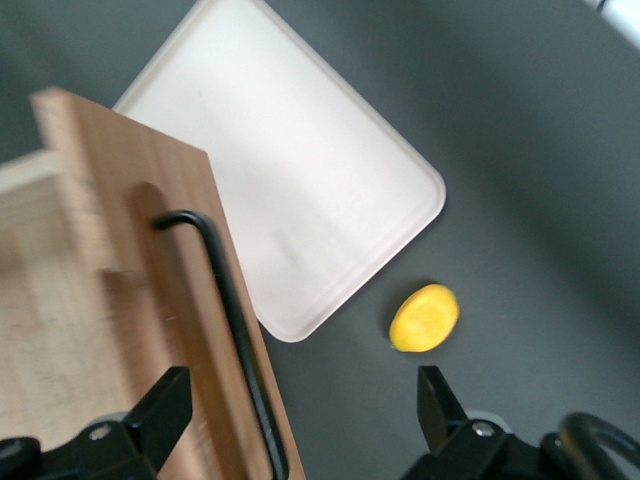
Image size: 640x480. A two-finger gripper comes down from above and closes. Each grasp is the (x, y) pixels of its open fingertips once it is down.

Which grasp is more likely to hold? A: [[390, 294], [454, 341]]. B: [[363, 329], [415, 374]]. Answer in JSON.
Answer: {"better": "A", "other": "misses"}

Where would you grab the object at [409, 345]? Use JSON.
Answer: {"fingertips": [[397, 293], [447, 340]]}

